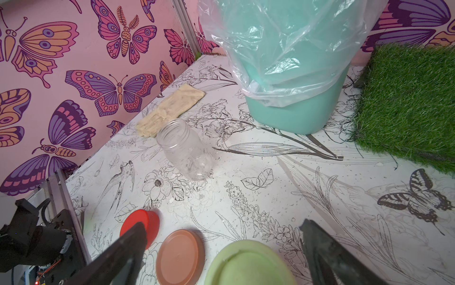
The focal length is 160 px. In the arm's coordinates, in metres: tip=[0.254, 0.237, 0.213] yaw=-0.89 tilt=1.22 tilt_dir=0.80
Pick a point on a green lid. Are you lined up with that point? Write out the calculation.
Green lid: at (247, 262)
Where the gripper would land if lowered straight down: (248, 253)
Offset right in the picture: about -0.002 m
Offset up in the picture: about -0.006 m
Picture right, in the arm's axes = (cos(yaw), sin(yaw)) = (cos(-0.89), sin(-0.89)) = (0.629, -0.777)
Picture up, in the arm's axes = (-sin(yaw), cos(yaw)) = (0.777, 0.629)
Move = offset right * picture right + offset up * picture up = -0.002 * (0.629, -0.777) + (-0.006) * (0.777, 0.629) = (-0.006, -0.002) m
Goal = tip + move = (0.254, 0.237) + (-0.006, -0.002) = (0.248, 0.235) m
Length of the move = sqrt((-0.006)^2 + (-0.002)^2) = 0.006 m
Lined up (within 0.02 m)? 0.006 < 0.02, so yes
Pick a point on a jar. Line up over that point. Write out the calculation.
Jar: at (187, 152)
Where the gripper would land if lowered straight down: (248, 253)
Offset right in the picture: about -0.106 m
Offset up in the picture: about 0.155 m
Picture right, in the arm's axes = (cos(yaw), sin(yaw)) = (cos(-0.89), sin(-0.89)) = (0.629, -0.777)
Picture up, in the arm's axes = (-sin(yaw), cos(yaw)) = (0.777, 0.629)
Move = offset right * picture right + offset up * picture up = -0.106 * (0.629, -0.777) + 0.155 * (0.777, 0.629) = (0.054, 0.180) m
Goal = tip + move = (0.254, 0.237) + (0.054, 0.180) = (0.308, 0.417) m
Length of the move = sqrt(0.054^2 + 0.180^2) = 0.188 m
Lined up already (within 0.02 m)? 0.188 >= 0.02, so no
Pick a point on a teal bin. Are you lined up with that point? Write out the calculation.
Teal bin: at (302, 118)
Where the gripper would land if lowered straight down: (248, 253)
Offset right in the picture: about 0.112 m
Offset up in the picture: about 0.209 m
Picture right, in the arm's axes = (cos(yaw), sin(yaw)) = (cos(-0.89), sin(-0.89)) = (0.629, -0.777)
Picture up, in the arm's axes = (-sin(yaw), cos(yaw)) = (0.777, 0.629)
Move = offset right * picture right + offset up * picture up = 0.112 * (0.629, -0.777) + 0.209 * (0.777, 0.629) = (0.233, 0.044) m
Goal = tip + move = (0.254, 0.237) + (0.233, 0.044) = (0.487, 0.281) m
Length of the move = sqrt(0.233^2 + 0.044^2) = 0.237 m
Lined up (within 0.02 m)? 0.237 >= 0.02, so no
